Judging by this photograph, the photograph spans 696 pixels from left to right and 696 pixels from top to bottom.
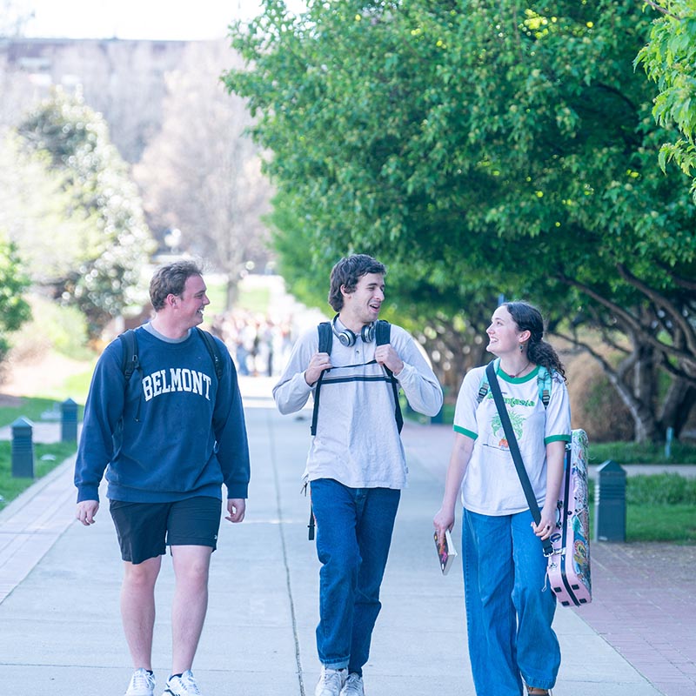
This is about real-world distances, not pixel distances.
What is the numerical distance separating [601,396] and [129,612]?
30.3 metres

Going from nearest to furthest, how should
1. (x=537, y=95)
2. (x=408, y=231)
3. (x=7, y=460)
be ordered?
(x=537, y=95) < (x=408, y=231) < (x=7, y=460)

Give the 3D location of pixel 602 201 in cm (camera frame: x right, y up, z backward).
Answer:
(195, 112, -1887)

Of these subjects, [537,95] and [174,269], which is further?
[537,95]

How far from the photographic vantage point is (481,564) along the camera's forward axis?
10125mm

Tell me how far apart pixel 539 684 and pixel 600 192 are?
9753 millimetres

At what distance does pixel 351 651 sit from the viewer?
10523 millimetres

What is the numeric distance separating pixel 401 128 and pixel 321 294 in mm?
31103

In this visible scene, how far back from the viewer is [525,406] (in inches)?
395

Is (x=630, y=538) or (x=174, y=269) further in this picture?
(x=630, y=538)

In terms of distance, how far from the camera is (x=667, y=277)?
22.8 meters

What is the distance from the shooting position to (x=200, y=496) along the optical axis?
10.1 m

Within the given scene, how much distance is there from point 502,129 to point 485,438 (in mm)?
9023

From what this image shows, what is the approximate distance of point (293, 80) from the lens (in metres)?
23.9

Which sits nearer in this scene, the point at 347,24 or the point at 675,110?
the point at 675,110

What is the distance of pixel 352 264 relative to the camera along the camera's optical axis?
10.5 m

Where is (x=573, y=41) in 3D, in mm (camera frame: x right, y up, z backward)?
(1649, 2239, -18000)

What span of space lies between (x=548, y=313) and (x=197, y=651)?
25147mm

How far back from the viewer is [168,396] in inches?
396

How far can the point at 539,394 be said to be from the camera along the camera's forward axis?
10.1 m

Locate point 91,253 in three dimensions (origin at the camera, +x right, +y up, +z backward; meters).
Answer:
(-7.39, 2.72, -71.12)

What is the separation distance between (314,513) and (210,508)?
59 cm

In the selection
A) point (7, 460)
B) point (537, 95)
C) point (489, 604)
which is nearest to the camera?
point (489, 604)
